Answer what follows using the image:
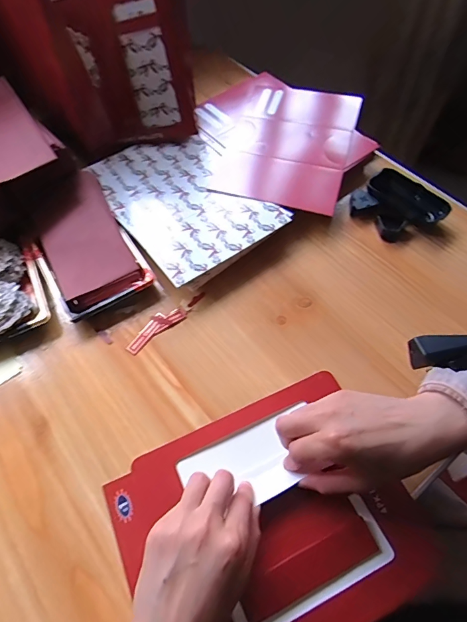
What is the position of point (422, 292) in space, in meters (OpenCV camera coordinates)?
(0.234, -0.023, 0.492)

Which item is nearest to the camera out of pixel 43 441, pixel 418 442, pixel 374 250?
pixel 418 442

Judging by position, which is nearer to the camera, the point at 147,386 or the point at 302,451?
the point at 302,451

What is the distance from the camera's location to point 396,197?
55.6 centimetres

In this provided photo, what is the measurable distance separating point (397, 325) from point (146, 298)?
0.989 feet

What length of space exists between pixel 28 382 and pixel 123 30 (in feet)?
1.504

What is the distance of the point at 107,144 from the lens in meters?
0.596

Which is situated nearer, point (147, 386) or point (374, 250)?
point (147, 386)

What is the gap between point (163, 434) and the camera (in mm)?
407

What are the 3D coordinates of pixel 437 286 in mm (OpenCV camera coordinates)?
(253, -30, 495)

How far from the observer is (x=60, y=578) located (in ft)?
1.129

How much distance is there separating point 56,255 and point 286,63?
131.1cm

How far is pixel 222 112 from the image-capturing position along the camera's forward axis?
2.083ft

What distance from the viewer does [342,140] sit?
63.8 cm

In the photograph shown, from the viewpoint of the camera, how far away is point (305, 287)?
0.497 meters

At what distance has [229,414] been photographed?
417mm

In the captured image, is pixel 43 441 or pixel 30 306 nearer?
pixel 43 441

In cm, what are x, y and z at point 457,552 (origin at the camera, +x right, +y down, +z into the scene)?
(27.9, 30.1, 49.6)

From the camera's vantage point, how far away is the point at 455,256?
0.513 meters

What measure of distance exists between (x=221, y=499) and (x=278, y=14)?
4.743 ft

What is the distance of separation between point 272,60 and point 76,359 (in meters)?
1.427

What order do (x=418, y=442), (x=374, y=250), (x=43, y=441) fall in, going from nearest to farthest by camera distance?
(x=418, y=442) → (x=43, y=441) → (x=374, y=250)

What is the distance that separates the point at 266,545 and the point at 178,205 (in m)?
0.407
